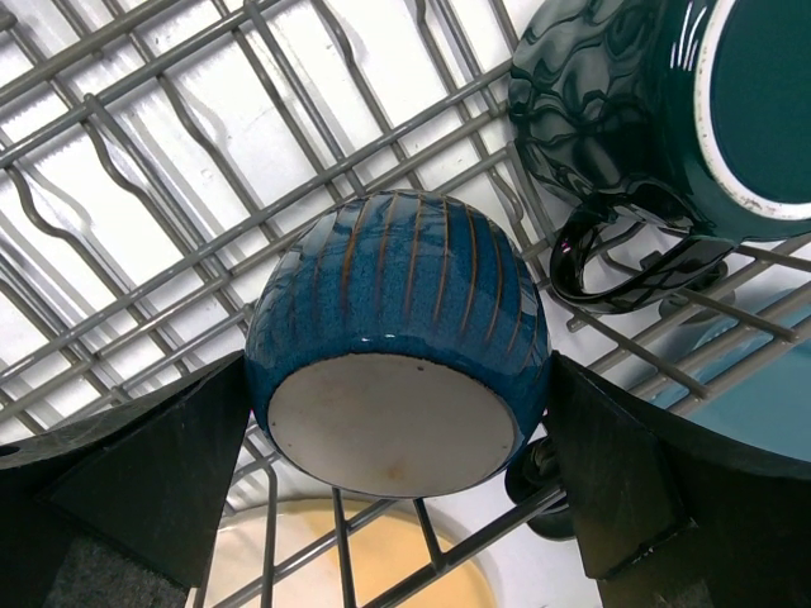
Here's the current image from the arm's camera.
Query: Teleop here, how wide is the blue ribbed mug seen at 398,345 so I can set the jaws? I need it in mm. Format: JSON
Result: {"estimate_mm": 76}
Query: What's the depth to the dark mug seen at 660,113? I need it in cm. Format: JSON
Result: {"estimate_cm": 11.0}
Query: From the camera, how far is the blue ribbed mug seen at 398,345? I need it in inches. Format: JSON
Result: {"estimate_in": 4.1}
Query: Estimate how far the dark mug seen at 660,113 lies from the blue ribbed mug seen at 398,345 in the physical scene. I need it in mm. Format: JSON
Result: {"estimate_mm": 78}
